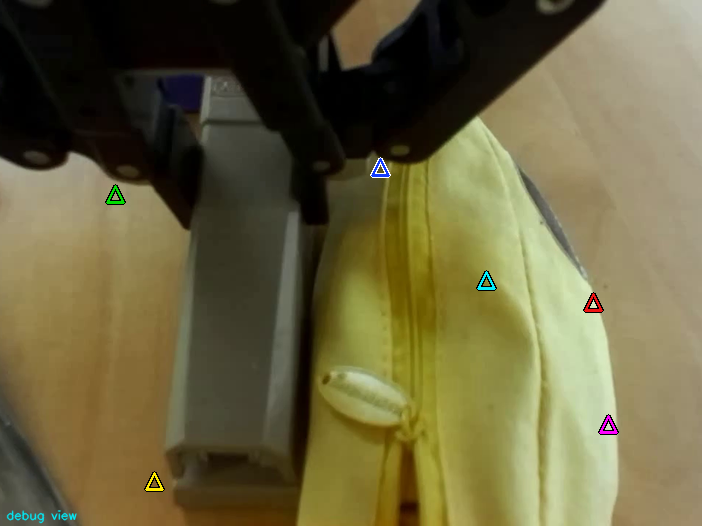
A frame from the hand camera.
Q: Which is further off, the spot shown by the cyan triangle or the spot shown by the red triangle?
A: the spot shown by the red triangle
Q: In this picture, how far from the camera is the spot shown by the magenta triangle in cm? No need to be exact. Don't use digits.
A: fourteen centimetres
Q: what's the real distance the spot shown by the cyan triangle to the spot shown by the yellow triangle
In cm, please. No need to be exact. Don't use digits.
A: eleven centimetres
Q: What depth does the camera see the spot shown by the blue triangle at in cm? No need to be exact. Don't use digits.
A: seventeen centimetres
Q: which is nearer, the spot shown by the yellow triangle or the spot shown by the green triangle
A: the spot shown by the yellow triangle
